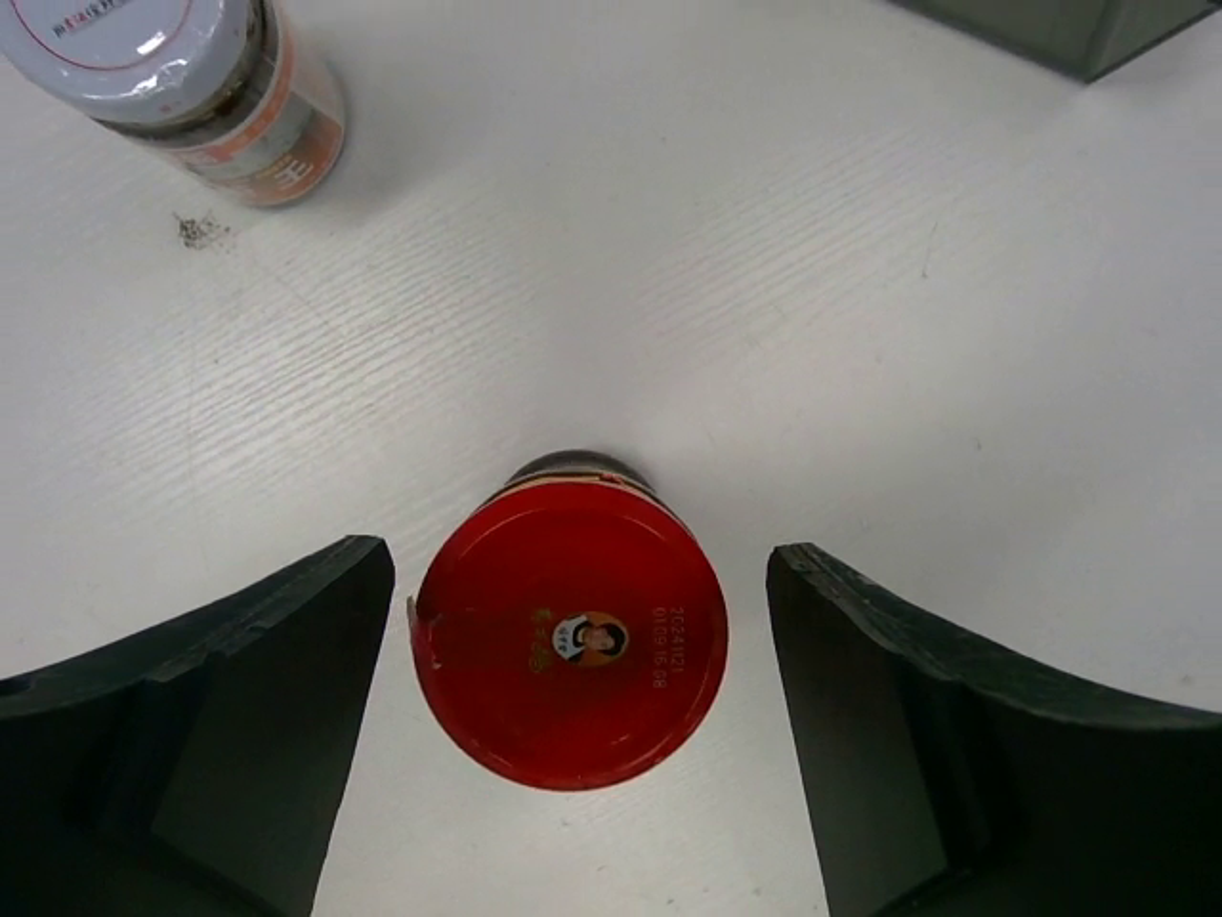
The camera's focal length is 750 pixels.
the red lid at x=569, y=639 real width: 6.4 cm
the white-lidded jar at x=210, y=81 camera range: 18.6 cm
